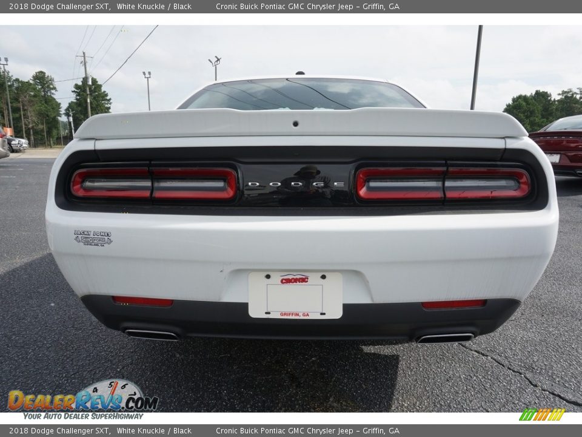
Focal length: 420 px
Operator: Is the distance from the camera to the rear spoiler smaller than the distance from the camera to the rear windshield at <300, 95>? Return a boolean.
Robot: True
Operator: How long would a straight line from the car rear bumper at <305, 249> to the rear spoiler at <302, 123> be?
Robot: 0.41 m
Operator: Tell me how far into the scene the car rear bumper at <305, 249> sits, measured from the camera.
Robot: Estimated at 1.29 m.
